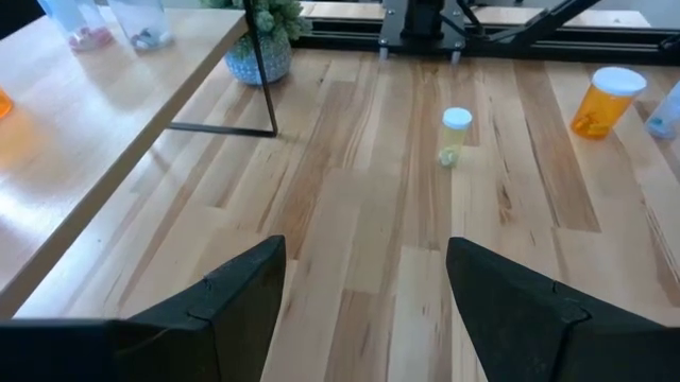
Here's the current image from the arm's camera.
Lateral offset direction of the yellowish bottle at (457, 120) relative to the TCP: left or right? right
sideways + vertical offset from gripper axis to the white cap at (622, 83)
(in inches) Just the number. Positive means right and up. +10.6, +1.7
how much further does the gripper need to advance to be level with the white cap at (622, 83)
(in inches) Just the number. 10.3
how much further forward from fingertips to the yellowish bottle at (457, 120)
(in inches) Just the number. 9.0
